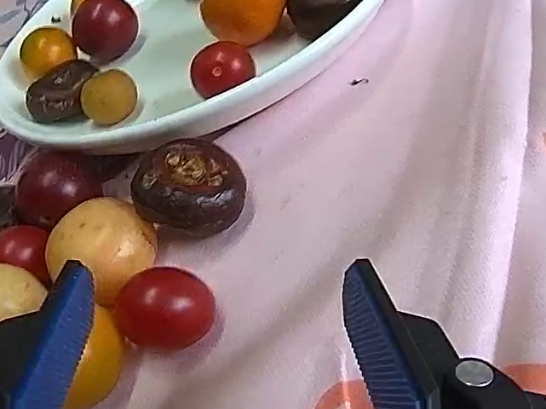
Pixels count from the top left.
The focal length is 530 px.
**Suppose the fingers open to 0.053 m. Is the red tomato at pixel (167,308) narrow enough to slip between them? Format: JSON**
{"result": true}

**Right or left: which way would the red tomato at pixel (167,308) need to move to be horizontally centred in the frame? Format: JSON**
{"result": "right"}

